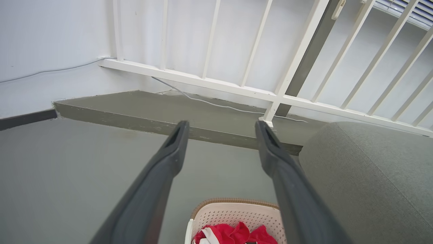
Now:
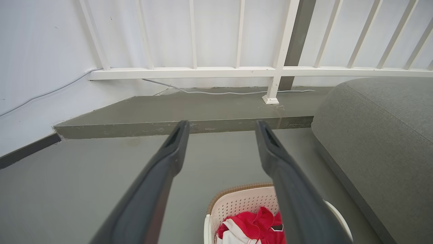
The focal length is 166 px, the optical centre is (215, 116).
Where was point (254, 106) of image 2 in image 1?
[249, 124]
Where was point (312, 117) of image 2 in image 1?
[301, 147]
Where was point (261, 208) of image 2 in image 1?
[239, 223]
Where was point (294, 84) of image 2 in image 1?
[290, 112]
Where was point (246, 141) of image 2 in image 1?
[238, 156]
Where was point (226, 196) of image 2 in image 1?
[211, 204]
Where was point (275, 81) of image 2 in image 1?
[274, 106]
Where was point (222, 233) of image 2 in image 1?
[199, 240]
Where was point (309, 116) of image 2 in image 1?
[298, 145]
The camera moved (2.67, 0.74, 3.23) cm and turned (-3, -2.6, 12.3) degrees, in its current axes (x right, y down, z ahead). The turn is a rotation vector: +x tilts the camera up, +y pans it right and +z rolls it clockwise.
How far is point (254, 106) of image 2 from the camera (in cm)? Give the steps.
Same point in image 1: (249, 124)
Lens distortion: small
Corrected for the turn = (249, 124) rotated by (3, 2.6, -12.3) degrees = (257, 107)
Shift in x = 257 − 254 = 3 px, too small to triangulate
Depth ≈ 82.0 cm
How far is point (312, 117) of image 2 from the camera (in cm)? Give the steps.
Same point in image 1: (301, 147)
Lens distortion: small
Corrected for the turn = (301, 147) rotated by (3, 2.6, -12.3) degrees = (314, 119)
Shift in x = 314 − 312 = 2 px, too small to triangulate
Depth ≈ 76.4 cm
